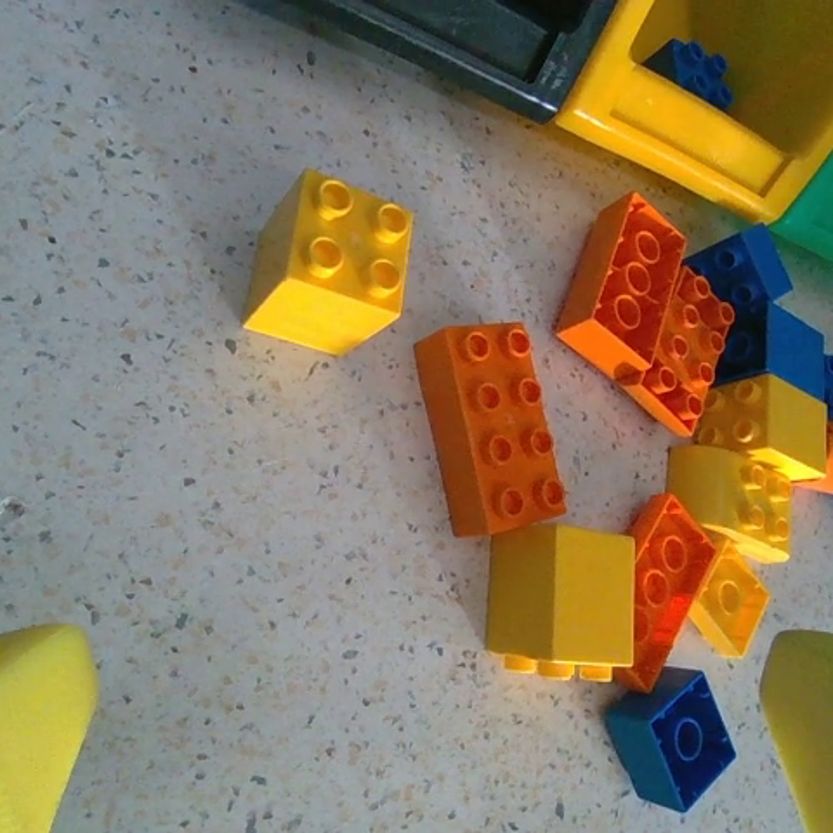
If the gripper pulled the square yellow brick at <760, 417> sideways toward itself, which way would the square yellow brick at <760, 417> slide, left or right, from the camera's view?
Left
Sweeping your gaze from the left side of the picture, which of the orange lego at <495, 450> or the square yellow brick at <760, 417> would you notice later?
The square yellow brick
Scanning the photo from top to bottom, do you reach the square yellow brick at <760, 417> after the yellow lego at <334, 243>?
Yes
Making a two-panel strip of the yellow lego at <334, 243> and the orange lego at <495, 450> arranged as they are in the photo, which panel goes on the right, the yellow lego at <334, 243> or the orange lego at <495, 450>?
The orange lego
